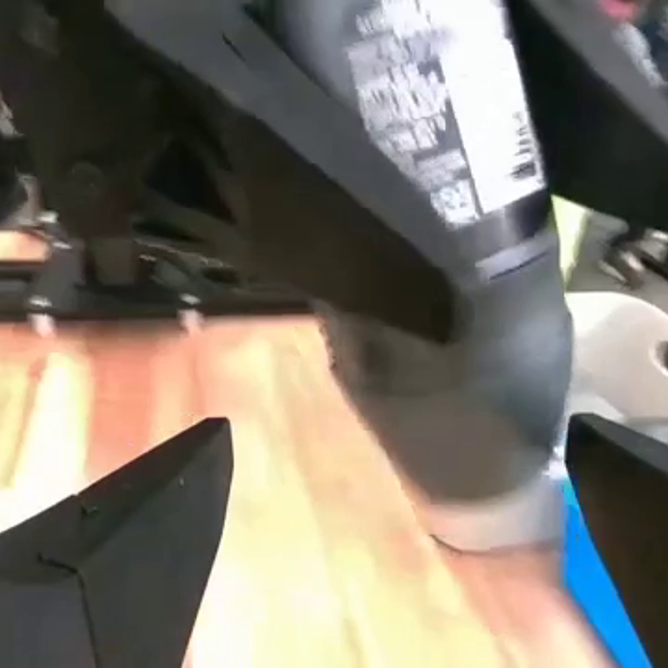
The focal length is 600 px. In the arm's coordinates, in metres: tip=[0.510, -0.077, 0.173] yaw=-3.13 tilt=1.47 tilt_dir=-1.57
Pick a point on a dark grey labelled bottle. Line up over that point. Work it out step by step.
Dark grey labelled bottle: pixel (438, 130)
Where the gripper would land: (411, 435)
Error right in the image ~ -0.003 m
Error up in the image ~ -0.001 m
Image right, in the arm's axes = (cos(yaw), sin(yaw)) = (cos(-3.13), sin(-3.13)) = (-1.000, -0.012)
Image up, in the arm's axes = (-sin(yaw), cos(yaw)) = (0.012, -1.000)
Move = error right * image right + error up * image up = -0.003 * (-1.000, -0.012) + (-0.001) * (0.012, -1.000) = (0.003, 0.001) m
New position = tip + move = (0.510, -0.077) + (0.003, 0.001) = (0.513, -0.076) m
Length of the move = sqrt(0.003**2 + 0.001**2) = 0.003 m
Lined up already (within 0.02 m)? 0.003 < 0.02, so yes
